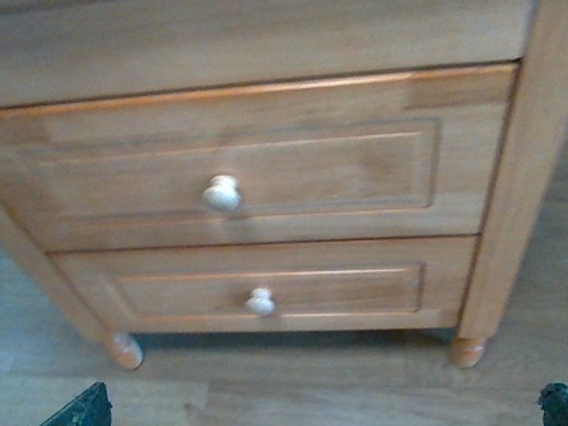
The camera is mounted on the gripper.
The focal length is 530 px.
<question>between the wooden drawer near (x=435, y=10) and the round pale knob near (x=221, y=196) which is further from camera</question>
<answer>the round pale knob</answer>
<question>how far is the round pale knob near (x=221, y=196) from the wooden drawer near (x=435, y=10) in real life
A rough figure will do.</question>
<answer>7 inches</answer>
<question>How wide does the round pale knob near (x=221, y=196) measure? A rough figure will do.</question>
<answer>1 inch</answer>
